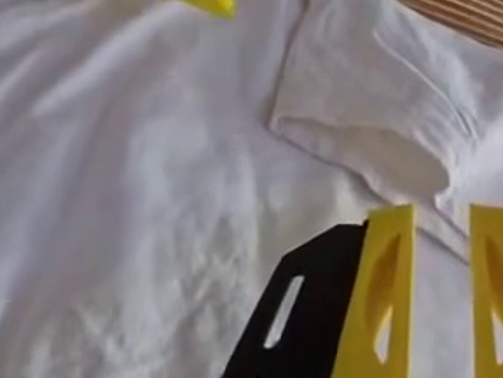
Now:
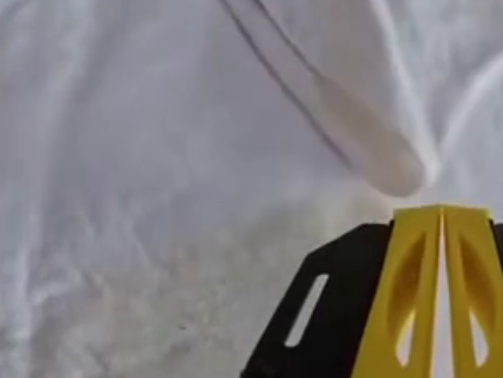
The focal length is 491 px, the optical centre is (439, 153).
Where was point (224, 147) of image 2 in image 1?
out of view
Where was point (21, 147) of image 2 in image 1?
out of view
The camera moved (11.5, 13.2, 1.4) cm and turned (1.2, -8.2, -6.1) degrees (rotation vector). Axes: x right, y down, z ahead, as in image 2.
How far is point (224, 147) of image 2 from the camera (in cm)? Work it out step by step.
Match in image 1: out of view, so can't triangulate
Estimated depth ≈ 22.3 cm
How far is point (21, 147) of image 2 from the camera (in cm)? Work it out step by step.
Match in image 1: out of view, so can't triangulate
Estimated depth ≈ 16.2 cm
